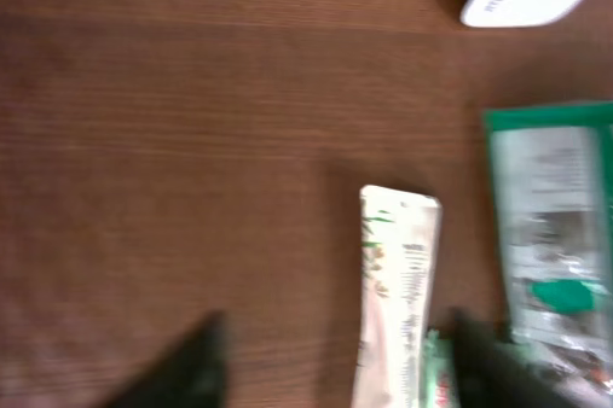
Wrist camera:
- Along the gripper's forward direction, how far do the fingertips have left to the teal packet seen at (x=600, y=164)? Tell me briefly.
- Close to 17.8cm.
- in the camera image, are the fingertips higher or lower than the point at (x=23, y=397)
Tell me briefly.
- In the camera image, the fingertips appear higher than the point at (x=23, y=397).
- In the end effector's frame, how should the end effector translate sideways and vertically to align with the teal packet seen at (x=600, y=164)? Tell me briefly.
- The gripper should go 17.9cm right and 2.9cm down.
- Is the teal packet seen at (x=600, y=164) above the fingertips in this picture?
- Yes.
